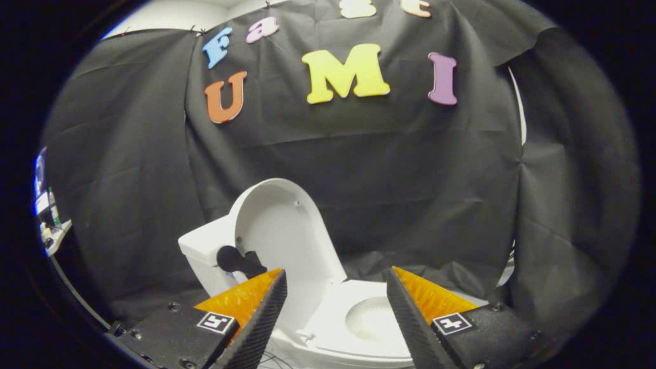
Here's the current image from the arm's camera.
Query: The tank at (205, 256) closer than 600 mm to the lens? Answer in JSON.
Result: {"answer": true}
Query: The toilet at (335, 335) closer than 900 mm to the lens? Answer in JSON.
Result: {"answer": true}
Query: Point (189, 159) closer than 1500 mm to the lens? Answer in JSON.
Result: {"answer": true}
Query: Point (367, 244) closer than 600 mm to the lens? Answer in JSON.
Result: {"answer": false}
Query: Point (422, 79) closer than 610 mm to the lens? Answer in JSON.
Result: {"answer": false}
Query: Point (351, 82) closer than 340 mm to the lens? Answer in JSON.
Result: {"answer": false}
